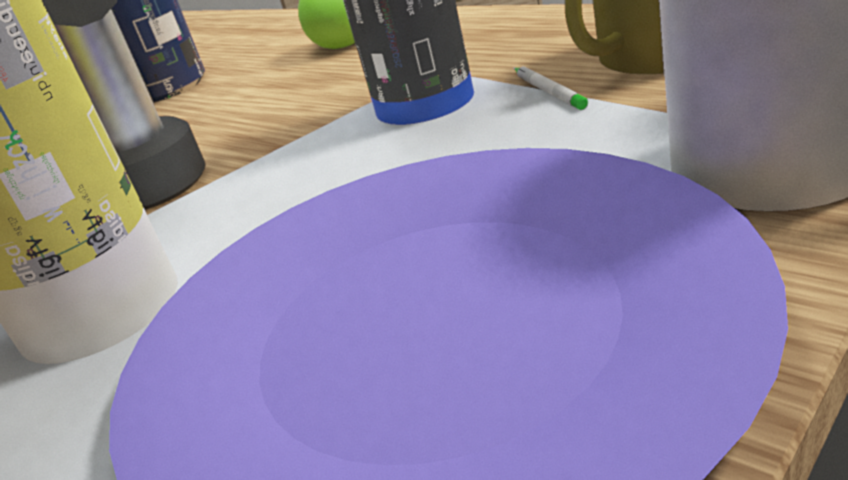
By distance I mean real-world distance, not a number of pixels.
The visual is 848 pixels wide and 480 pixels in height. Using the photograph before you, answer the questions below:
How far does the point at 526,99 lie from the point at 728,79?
0.600 ft

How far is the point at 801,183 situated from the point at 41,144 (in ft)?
0.96

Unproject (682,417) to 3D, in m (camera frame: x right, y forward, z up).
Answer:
(0.070, 0.203, -0.048)

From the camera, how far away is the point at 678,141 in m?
0.31

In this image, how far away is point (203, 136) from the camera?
0.54 meters

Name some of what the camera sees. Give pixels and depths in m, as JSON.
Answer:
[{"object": "pen", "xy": [552, 88], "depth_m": 0.438}]

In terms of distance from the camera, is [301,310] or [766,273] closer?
[766,273]

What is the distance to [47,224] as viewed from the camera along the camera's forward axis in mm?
292

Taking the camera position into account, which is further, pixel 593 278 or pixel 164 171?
pixel 164 171

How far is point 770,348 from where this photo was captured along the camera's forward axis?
21.4 cm

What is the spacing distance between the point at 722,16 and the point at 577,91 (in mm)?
184

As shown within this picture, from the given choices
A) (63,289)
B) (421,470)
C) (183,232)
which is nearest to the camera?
(421,470)

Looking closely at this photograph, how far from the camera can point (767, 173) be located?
0.29m

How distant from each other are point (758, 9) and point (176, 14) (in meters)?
0.50

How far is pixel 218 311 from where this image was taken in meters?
0.31

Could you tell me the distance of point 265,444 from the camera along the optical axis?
0.24 m

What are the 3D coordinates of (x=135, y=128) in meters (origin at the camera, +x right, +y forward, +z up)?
(-0.170, 0.437, 0.066)

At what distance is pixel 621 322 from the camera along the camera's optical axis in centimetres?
25.4
